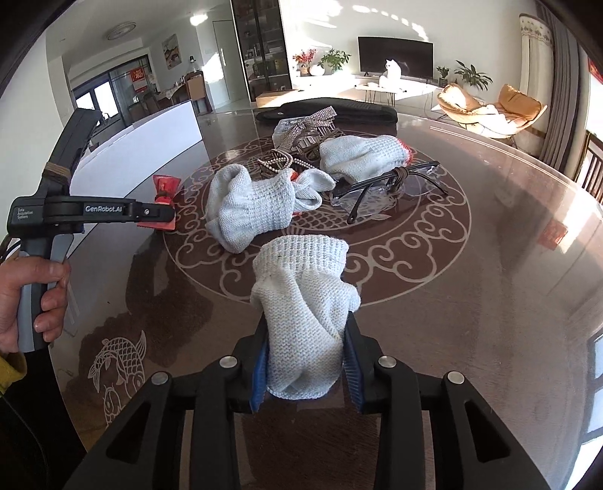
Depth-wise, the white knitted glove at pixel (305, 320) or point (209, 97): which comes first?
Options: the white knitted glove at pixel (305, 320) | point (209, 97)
the white knitted glove at pixel (305, 320)
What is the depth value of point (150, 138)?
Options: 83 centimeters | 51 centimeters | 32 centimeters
32 centimeters
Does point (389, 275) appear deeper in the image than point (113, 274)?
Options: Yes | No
No
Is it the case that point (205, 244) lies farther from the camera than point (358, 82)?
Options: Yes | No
No
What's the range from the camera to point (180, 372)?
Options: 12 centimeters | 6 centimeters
12 centimeters
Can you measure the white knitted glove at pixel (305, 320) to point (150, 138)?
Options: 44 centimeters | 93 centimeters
44 centimeters
